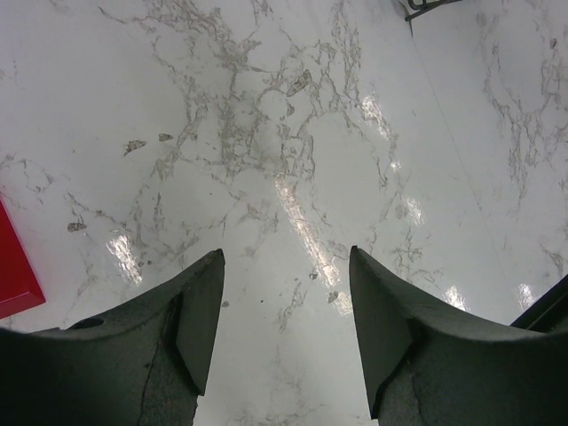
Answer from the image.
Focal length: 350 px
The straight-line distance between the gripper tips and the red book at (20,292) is 16.4 centimeters.
